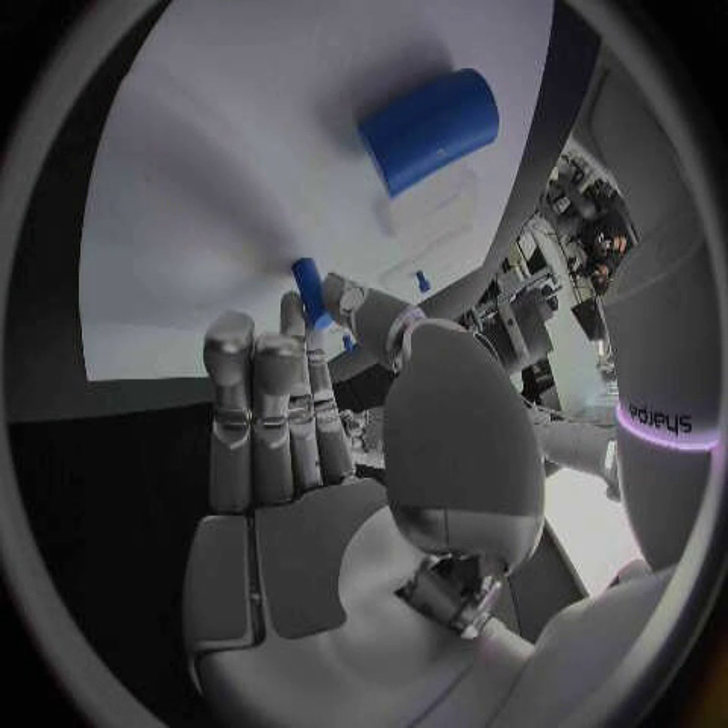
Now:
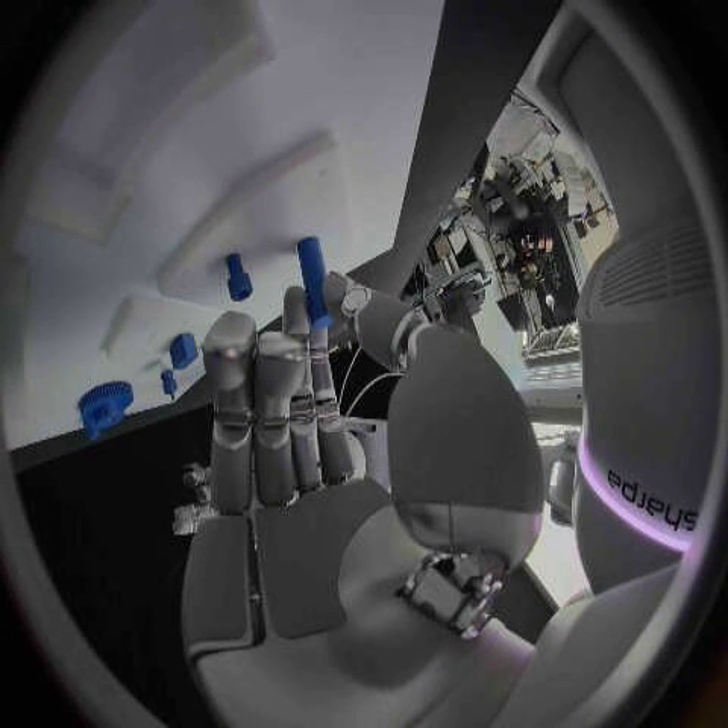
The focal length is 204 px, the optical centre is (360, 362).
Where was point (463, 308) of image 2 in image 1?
[536, 315]
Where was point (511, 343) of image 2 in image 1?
[586, 352]
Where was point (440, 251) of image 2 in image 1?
[511, 257]
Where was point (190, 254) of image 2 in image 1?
[406, 266]
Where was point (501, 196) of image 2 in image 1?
[566, 196]
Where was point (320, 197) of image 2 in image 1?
[459, 245]
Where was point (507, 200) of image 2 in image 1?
[572, 200]
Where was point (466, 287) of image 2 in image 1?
[538, 293]
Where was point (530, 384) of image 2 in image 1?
[605, 400]
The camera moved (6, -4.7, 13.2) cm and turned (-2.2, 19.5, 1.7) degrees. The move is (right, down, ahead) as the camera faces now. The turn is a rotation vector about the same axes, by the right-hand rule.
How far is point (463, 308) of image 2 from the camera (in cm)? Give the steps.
In image 1: (536, 315)
Lens distortion: too large to triangulate
Depth ≈ 120.8 cm
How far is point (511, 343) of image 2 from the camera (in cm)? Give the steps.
In image 1: (586, 352)
Lens distortion: too large to triangulate
Depth ≈ 315.0 cm
